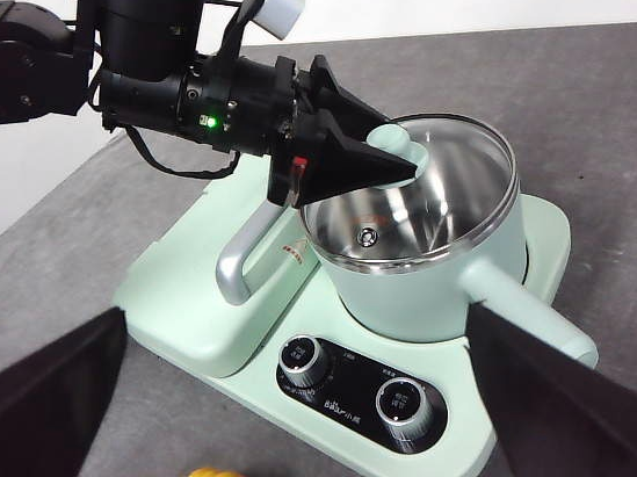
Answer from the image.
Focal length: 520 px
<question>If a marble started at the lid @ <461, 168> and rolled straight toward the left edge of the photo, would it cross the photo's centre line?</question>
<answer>yes</answer>
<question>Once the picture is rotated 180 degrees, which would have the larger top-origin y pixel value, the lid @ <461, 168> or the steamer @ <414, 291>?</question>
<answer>the lid</answer>
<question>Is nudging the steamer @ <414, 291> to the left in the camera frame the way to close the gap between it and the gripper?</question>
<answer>yes</answer>
